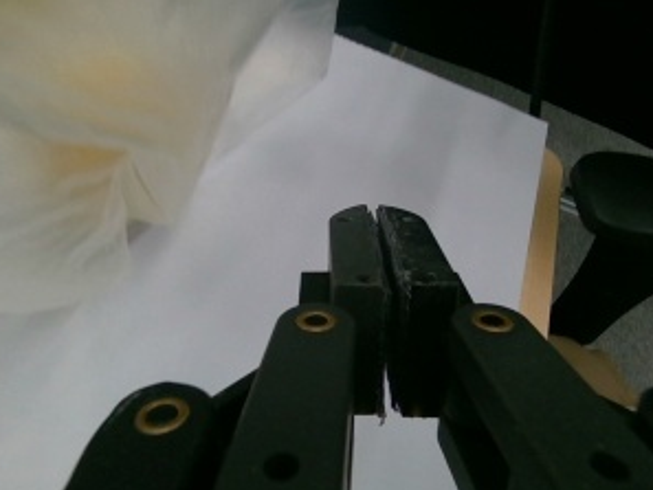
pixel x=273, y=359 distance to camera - 67 mm
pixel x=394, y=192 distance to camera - 391 mm
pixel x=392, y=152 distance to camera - 412 mm
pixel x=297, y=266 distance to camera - 338 mm
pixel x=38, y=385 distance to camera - 266 mm
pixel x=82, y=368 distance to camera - 275 mm
